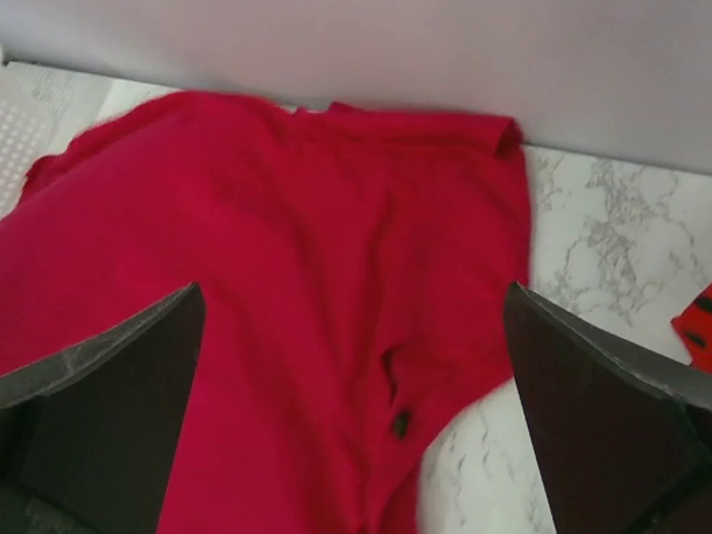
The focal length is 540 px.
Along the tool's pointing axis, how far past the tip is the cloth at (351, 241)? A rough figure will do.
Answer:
177 millimetres
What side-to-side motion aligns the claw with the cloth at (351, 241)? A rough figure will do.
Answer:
left by 3 millimetres
